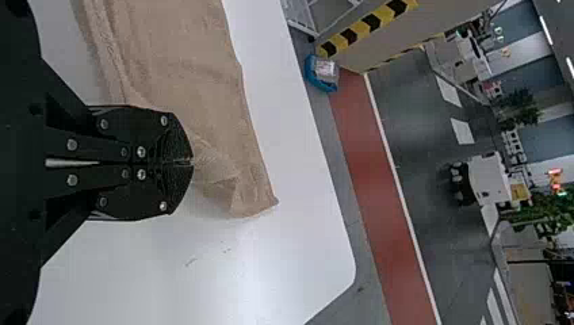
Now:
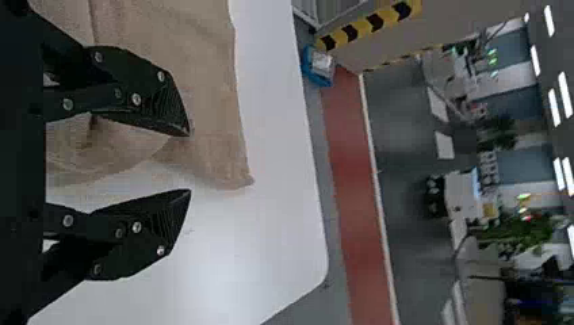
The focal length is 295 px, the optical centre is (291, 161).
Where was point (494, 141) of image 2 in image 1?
[515, 119]
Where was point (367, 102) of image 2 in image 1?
[376, 100]
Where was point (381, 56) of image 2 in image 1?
[382, 54]
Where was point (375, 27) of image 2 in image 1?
[373, 27]
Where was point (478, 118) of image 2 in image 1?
[493, 98]
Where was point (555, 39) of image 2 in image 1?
[562, 5]
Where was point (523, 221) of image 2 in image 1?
[558, 198]
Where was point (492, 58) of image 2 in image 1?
[499, 35]
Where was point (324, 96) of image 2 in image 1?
[331, 101]
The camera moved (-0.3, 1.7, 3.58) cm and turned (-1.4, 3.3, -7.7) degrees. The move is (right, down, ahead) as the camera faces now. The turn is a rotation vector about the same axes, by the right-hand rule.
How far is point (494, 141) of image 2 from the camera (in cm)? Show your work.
Same point in image 1: (515, 119)
Lens distortion: small
Without the rotation = (515, 119) rotated by (1.4, -3.3, 7.7) degrees = (494, 142)
Parallax in y = 142 - 141 = 1 px, too small to triangulate
Depth by eye: about 1135.0 cm
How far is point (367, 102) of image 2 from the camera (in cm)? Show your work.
Same point in image 1: (376, 100)
Lens distortion: small
Without the rotation = (376, 100) rotated by (1.4, -3.3, 7.7) degrees = (366, 104)
Parallax in y = 104 - 102 = 2 px, too small to triangulate
Depth by eye: about 315.2 cm
